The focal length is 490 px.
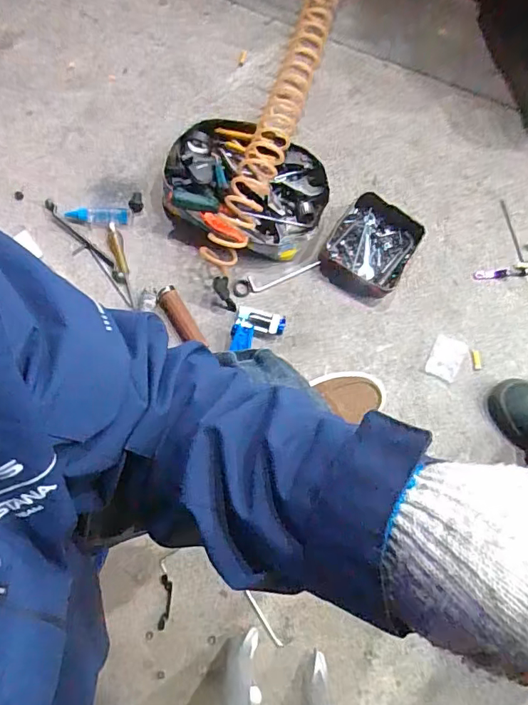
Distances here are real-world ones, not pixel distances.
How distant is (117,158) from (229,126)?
242mm

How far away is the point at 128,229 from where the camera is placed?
949 millimetres

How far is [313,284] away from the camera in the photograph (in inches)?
37.31

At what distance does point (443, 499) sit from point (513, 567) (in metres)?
0.030

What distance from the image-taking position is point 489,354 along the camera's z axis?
949 millimetres

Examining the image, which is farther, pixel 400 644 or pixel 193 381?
pixel 400 644

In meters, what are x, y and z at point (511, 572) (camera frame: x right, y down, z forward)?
(0.079, 0.070, 0.168)

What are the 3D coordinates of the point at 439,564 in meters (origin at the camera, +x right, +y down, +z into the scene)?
(0.061, 0.074, 0.180)

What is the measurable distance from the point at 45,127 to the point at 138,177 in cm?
22.9

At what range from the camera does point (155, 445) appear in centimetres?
29.7

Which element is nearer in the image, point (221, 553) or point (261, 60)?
point (221, 553)

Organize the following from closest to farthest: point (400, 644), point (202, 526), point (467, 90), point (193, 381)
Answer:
point (202, 526) → point (193, 381) → point (400, 644) → point (467, 90)

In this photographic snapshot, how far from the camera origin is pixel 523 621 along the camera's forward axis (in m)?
0.163

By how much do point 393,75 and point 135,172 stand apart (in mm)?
560

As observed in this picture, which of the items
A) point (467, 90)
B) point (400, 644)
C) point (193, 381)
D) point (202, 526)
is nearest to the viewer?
point (202, 526)

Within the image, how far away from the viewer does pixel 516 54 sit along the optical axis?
95.9cm

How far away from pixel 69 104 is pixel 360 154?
1.978 feet

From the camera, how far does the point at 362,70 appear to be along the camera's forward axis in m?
0.965

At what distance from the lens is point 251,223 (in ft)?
3.012

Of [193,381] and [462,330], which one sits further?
[462,330]

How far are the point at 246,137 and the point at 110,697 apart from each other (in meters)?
1.009

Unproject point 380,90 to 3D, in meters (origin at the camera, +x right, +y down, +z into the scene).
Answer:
(0.234, -0.528, 0.969)

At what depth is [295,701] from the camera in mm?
877
